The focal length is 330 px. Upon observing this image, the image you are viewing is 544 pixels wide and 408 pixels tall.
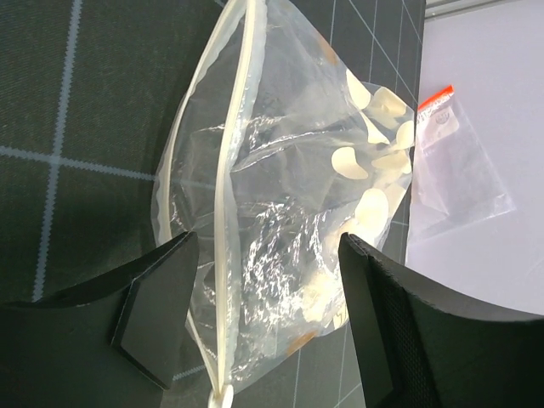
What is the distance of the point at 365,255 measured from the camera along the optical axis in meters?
0.119

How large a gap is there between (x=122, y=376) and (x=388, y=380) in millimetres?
66

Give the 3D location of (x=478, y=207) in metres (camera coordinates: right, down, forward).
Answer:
(0.364, 0.008, 0.587)

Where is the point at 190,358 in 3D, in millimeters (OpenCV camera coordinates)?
(-48, 90, 192)

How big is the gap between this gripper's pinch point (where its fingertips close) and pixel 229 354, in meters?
0.054

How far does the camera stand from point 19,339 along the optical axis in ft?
0.163

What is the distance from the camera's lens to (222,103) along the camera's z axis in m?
0.188

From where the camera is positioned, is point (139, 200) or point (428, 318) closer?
point (428, 318)

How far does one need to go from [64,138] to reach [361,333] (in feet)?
0.442

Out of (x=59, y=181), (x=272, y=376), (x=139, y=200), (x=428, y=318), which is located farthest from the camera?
(x=272, y=376)

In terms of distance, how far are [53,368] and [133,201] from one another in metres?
0.108

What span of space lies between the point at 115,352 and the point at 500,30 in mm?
760

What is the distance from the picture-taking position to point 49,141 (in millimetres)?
127

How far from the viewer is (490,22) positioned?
598mm

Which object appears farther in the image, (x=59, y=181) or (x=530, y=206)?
(x=530, y=206)

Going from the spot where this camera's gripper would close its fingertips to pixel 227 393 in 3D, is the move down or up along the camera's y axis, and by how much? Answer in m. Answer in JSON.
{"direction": "down", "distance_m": 0.069}

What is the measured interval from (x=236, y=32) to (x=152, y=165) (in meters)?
0.092

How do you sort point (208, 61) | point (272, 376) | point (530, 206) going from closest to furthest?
point (208, 61) → point (272, 376) → point (530, 206)

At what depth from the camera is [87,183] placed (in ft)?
0.460

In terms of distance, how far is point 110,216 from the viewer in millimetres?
149

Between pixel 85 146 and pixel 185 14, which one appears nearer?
pixel 85 146

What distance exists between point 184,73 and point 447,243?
0.587 m

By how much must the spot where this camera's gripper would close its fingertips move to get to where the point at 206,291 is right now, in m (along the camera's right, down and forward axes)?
(-0.033, 0.029, 0.029)

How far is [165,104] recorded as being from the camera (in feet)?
0.553

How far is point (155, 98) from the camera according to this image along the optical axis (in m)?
0.164

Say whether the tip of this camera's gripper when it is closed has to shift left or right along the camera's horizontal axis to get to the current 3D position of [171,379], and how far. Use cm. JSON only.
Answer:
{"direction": "left", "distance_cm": 3.3}

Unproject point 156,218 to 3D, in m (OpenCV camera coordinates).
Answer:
(-0.059, 0.007, 0.169)
